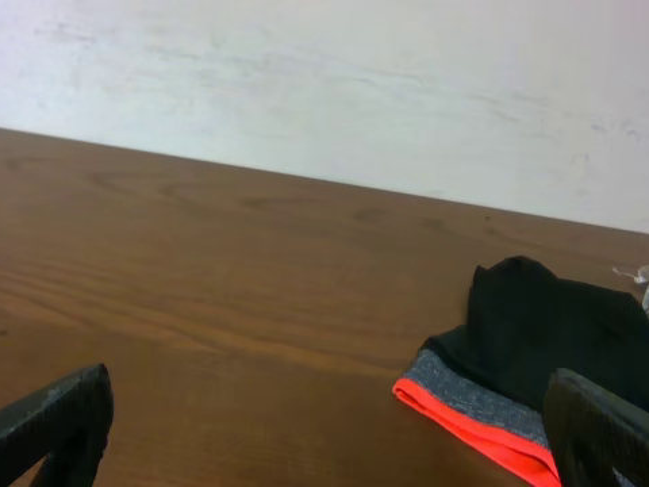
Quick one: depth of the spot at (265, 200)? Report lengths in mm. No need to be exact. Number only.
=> 541
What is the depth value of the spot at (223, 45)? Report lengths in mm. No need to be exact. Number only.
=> 544
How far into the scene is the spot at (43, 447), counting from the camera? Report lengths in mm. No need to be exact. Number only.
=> 74
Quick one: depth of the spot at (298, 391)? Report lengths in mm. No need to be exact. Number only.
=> 302
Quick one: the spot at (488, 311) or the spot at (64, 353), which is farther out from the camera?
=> spot at (488, 311)
